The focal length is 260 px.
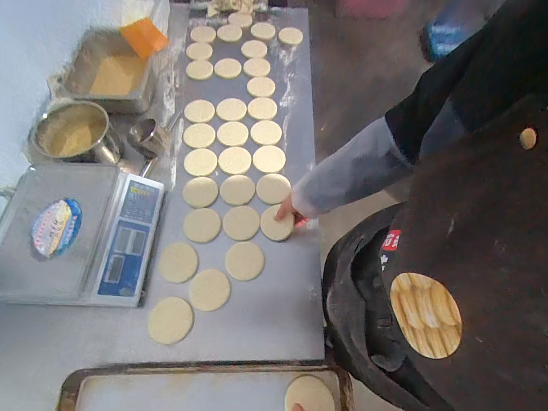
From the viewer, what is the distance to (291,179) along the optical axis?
2.892 feet

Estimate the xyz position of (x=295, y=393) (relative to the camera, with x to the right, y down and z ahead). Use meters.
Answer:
(0.047, 0.416, 0.575)

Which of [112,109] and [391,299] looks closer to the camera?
[391,299]

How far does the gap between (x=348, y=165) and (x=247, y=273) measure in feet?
1.200

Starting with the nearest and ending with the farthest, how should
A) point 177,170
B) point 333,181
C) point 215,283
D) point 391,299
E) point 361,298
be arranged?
point 391,299 → point 361,298 → point 333,181 → point 215,283 → point 177,170

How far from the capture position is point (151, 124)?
2.565 feet

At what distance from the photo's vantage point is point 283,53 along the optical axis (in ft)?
3.477

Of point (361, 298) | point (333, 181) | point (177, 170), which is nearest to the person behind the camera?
point (361, 298)

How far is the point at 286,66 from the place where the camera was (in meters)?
1.006

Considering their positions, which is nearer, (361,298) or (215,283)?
(361,298)

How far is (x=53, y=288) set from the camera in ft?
1.837

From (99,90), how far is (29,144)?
431 mm

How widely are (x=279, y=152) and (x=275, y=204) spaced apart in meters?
0.183

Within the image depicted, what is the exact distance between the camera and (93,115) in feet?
2.582

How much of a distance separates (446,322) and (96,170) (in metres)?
0.781

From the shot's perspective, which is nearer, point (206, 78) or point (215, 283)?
point (215, 283)

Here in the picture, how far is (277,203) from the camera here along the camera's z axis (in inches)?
30.06

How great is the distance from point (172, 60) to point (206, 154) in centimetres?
44.7

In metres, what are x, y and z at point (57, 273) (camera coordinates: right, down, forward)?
(-0.479, 0.150, 0.574)

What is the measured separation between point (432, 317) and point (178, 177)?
28.47 inches

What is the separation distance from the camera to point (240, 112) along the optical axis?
2.964 feet

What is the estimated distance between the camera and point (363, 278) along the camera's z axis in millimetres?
432

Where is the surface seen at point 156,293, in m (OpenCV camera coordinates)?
(-0.298, 0.223, 0.658)
